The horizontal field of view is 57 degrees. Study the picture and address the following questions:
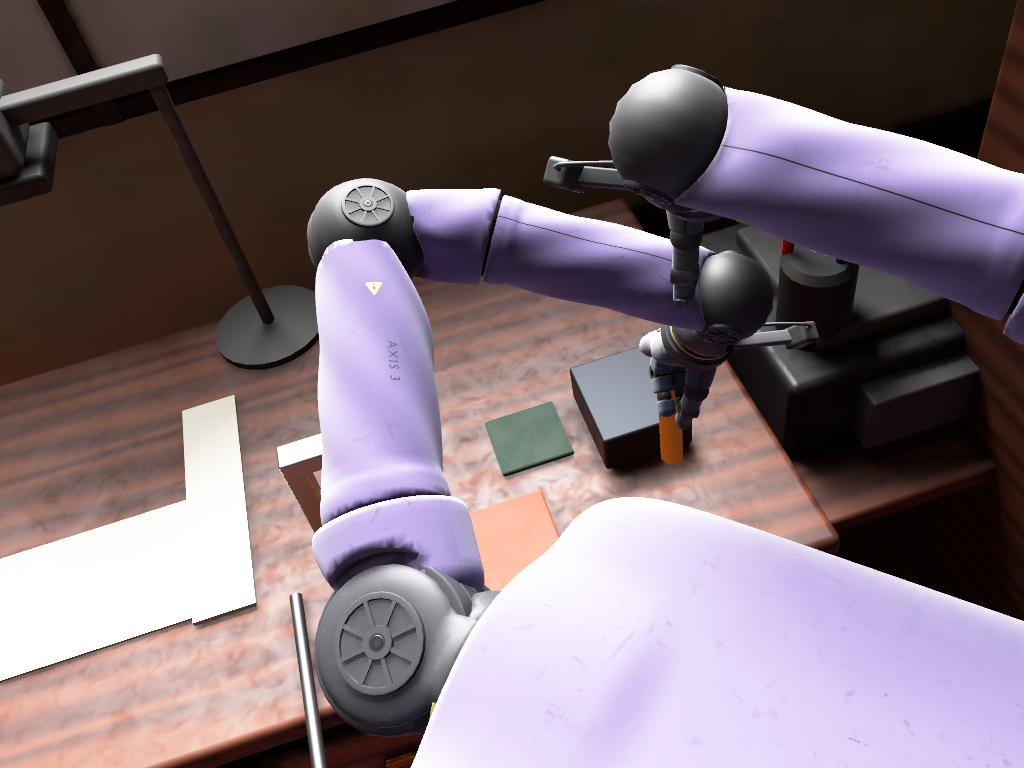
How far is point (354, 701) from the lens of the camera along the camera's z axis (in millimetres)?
550

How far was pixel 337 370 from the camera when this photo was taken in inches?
25.26

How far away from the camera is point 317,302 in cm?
68.4

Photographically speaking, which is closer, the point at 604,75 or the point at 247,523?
the point at 247,523

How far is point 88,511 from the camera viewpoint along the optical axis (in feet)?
4.289

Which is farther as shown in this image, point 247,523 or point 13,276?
point 13,276

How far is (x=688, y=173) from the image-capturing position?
1.654 feet

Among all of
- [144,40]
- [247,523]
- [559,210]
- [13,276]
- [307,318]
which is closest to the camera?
[247,523]

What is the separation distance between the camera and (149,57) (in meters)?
1.165

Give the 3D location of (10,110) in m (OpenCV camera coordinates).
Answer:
(-0.611, -0.333, 1.141)

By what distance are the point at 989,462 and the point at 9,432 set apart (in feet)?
4.729

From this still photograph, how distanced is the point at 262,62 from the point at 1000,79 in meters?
1.435

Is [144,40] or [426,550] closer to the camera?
[426,550]

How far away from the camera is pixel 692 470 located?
1199 millimetres

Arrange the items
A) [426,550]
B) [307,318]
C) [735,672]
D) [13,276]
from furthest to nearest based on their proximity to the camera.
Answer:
[13,276] → [307,318] → [426,550] → [735,672]

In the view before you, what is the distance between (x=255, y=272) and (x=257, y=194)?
23.7 cm

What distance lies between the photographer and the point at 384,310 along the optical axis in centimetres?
65.4

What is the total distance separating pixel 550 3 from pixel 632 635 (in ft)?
6.354

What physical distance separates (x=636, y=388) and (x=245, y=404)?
0.588 m

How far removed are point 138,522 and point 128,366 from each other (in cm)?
32.9

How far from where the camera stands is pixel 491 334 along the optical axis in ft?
4.662

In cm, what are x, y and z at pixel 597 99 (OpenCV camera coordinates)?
(21.6, -71.8, 236.7)

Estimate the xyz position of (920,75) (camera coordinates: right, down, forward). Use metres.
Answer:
(1.132, -0.855, 2.596)
